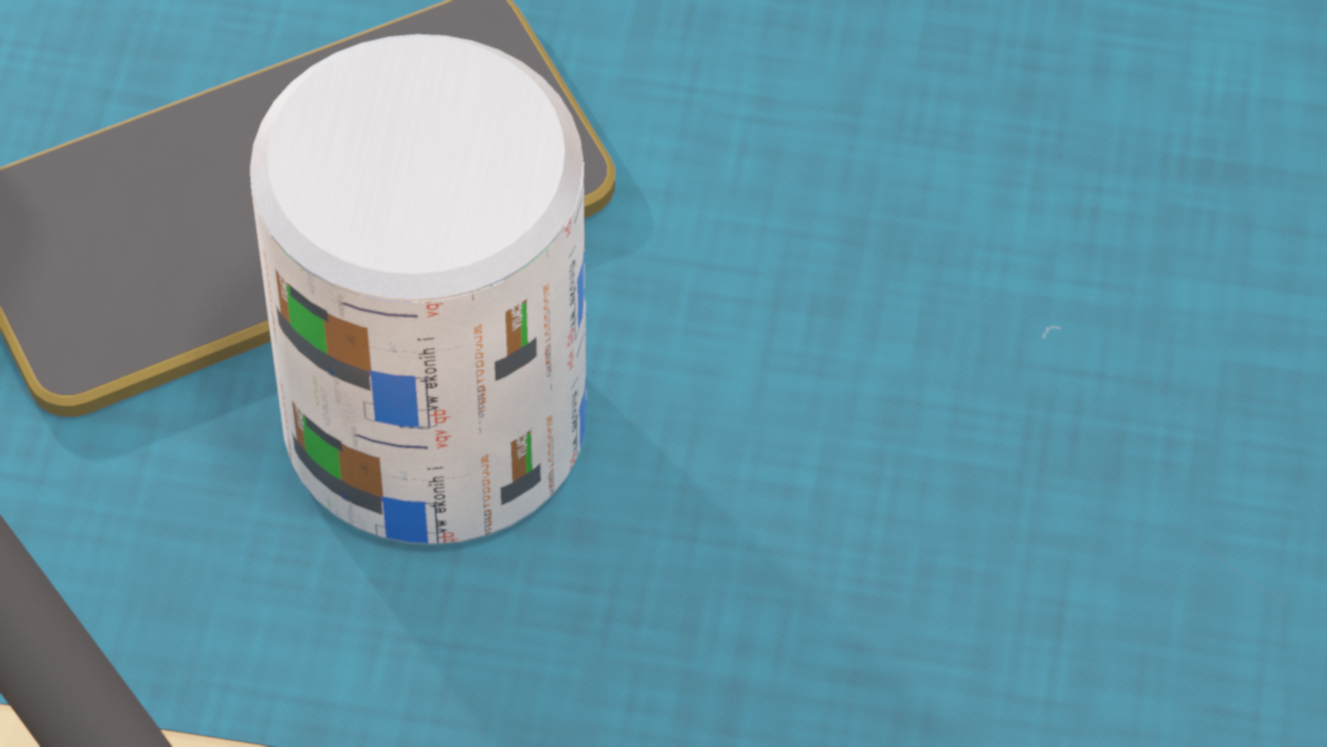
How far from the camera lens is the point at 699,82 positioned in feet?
3.309

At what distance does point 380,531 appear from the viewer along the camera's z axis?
3.024ft

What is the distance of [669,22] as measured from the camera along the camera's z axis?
1020mm

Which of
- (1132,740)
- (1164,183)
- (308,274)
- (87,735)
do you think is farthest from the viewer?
(1164,183)

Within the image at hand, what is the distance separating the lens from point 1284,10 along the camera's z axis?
1024 millimetres

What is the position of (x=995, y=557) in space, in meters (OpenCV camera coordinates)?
(0.080, 0.044, 0.928)

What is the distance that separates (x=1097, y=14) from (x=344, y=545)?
9.99 inches

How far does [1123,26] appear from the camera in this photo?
102.1 cm

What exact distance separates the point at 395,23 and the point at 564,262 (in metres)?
0.168

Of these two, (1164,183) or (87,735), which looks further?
(1164,183)

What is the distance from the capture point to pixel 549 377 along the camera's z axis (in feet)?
2.918

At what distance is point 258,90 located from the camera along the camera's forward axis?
99.5 centimetres

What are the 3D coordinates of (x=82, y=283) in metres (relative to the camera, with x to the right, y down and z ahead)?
(-0.145, -0.022, 0.961)

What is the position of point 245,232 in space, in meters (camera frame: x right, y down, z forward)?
(-0.105, -0.035, 0.970)

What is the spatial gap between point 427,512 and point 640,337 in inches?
3.28

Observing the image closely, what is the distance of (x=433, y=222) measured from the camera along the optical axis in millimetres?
846

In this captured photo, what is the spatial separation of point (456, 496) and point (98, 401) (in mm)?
100

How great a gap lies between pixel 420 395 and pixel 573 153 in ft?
0.214

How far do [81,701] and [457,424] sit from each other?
0.138 meters

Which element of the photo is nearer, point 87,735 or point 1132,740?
point 87,735

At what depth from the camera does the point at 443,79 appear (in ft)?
2.849

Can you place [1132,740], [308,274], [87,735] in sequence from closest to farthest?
[87,735] → [308,274] → [1132,740]
